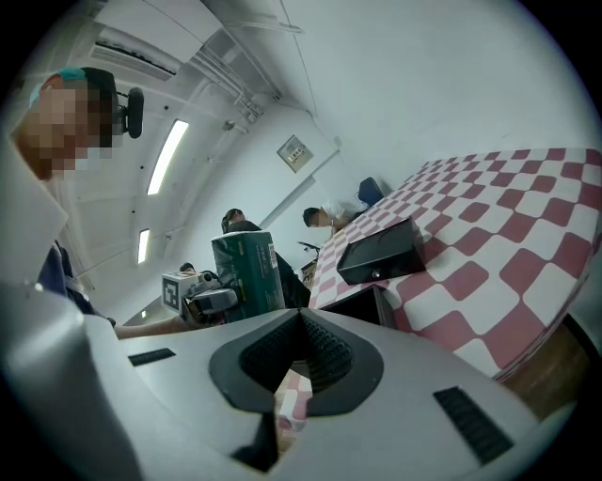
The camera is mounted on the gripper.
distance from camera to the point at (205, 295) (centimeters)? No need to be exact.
~19cm.
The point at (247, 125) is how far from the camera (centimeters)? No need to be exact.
~223cm.
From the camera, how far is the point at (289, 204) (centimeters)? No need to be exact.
~271cm.
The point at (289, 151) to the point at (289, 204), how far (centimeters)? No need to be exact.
~99cm.
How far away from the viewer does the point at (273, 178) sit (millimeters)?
~2563mm.
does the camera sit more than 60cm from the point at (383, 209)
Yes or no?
Yes.
